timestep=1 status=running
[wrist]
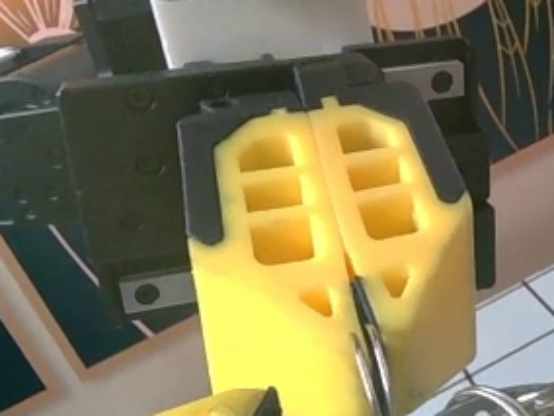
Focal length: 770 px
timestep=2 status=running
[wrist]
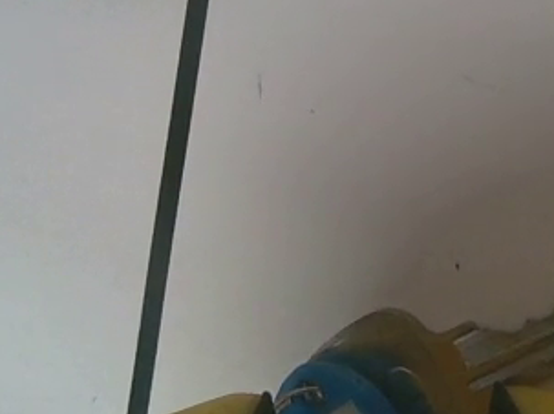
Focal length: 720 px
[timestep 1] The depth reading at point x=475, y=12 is 76.5 centimeters.
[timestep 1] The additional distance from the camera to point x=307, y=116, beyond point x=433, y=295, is 3.5 centimeters.
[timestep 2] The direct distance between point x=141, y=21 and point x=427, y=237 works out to 5.8 centimeters.
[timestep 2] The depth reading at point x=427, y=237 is 9.6 centimeters.
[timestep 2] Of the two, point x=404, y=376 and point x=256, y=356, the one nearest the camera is point x=404, y=376.
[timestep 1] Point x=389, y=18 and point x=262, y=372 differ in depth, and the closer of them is point x=262, y=372.
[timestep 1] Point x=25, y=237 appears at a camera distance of 79.5 centimeters.
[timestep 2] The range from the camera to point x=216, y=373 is 11.4 centimeters.
